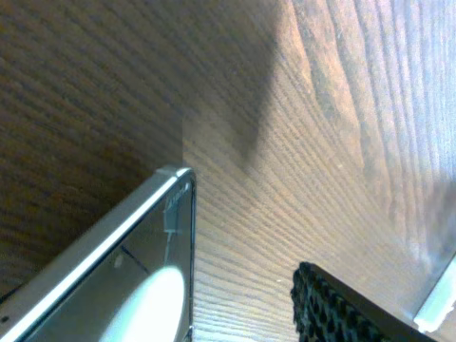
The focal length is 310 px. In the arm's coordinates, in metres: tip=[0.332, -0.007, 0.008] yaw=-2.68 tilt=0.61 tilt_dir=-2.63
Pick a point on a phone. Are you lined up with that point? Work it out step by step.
Phone: at (109, 294)
Where the gripper would land, going straight down: (162, 259)
Gap right in the image ≈ -0.021 m
Gap up in the image ≈ 0.001 m
Image right, in the arm's axes = (cos(yaw), sin(yaw)) = (cos(-2.68), sin(-2.68)) = (-0.895, -0.445)
Image up, in the arm's axes = (-sin(yaw), cos(yaw)) = (0.445, -0.895)
Move = gap right × image right + gap up × image up = -0.021 × (-0.895, -0.445) + 0.001 × (0.445, -0.895) = (0.019, 0.008) m
New position = tip + move = (0.332, -0.007) + (0.019, 0.008) = (0.351, 0.001) m
Distance to move = √(0.019² + 0.008²) = 0.021 m
Lined up (within 0.02 m)? 0.021 ≥ 0.02, so no
